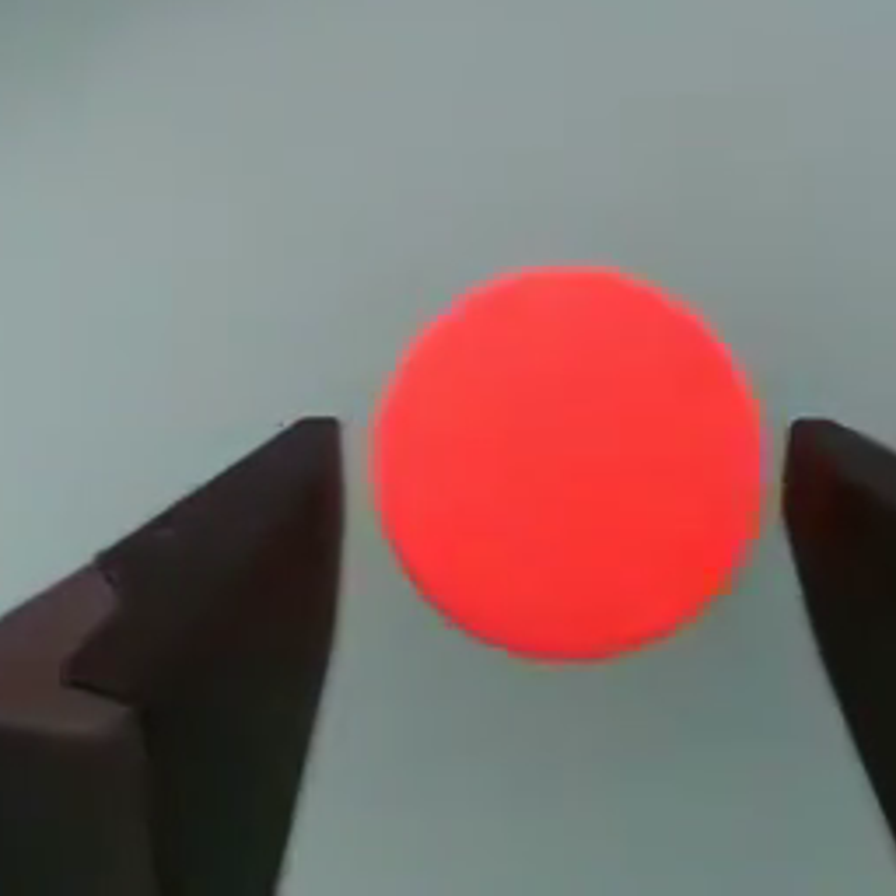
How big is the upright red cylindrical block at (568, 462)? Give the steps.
Actual size ≈ 3.0 cm
Edge pixels: (568, 267), (568, 659)
Apparent size = 659 - 267 = 392 px
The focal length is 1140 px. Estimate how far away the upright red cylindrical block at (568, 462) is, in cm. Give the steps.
Depth = focal length * actual size / apparent size = 1140 * 3.0 / 392 = 8.7 cm
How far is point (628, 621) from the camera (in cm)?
8.3
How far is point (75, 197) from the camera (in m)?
0.14
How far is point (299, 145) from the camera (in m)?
0.14
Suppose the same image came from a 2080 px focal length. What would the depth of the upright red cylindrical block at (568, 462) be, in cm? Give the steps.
Depth = focal length * actual size / apparent size = 2080 * 3.0 / 392 = 15.9 cm
